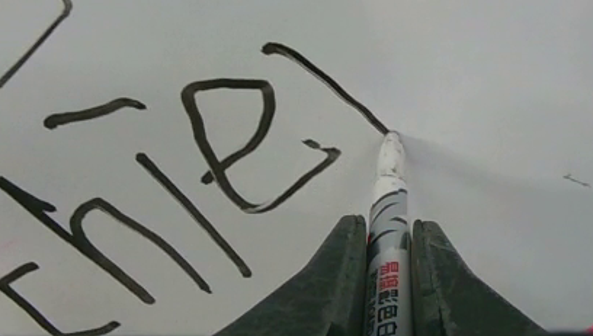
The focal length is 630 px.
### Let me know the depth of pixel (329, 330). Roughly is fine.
8 cm, roughly.

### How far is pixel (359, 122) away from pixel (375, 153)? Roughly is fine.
Roughly 1 cm in a straight line.

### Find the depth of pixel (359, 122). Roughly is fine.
It's roughly 18 cm from the lens.

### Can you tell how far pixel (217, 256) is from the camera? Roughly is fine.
Its depth is about 20 cm.

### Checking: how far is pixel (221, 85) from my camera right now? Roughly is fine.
18 cm from the camera.

